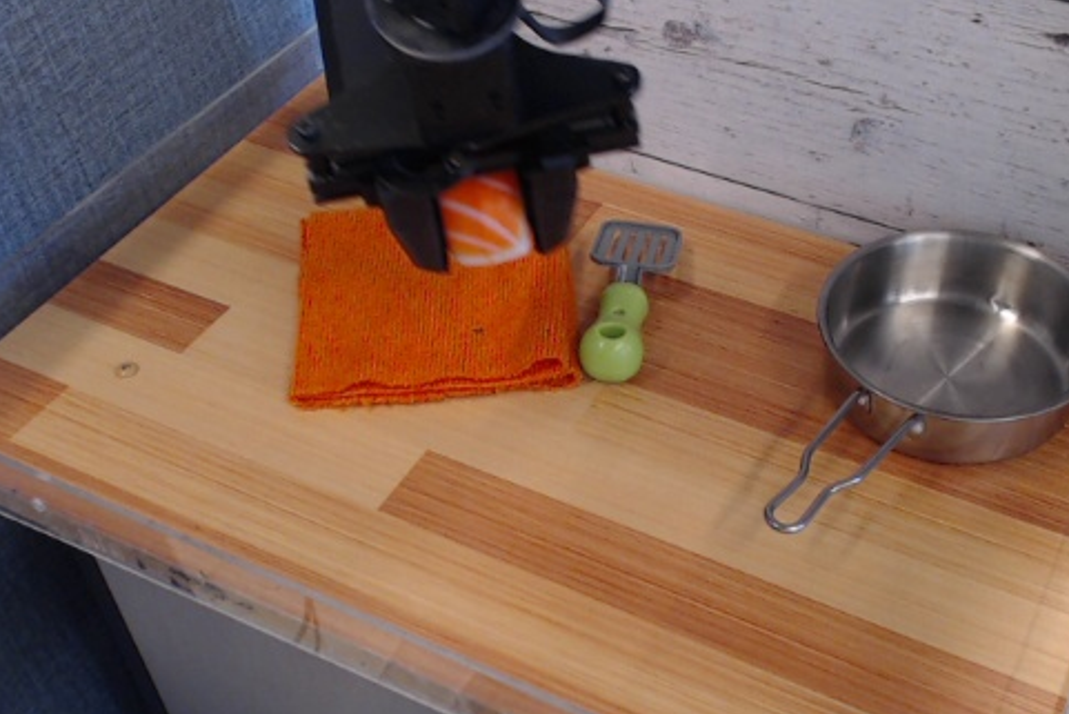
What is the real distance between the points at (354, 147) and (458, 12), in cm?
6.6
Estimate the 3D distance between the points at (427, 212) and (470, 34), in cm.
7.8
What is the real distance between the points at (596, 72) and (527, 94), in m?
0.021
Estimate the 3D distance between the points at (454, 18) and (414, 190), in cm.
7.1
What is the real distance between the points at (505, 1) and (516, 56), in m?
0.050
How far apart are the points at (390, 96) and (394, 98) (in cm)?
0.2
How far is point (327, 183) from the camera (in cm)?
40.0
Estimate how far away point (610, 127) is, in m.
0.407
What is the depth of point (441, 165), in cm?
40.4
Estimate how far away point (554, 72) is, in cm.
39.4
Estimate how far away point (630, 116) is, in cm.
40.9
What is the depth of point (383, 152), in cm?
39.5
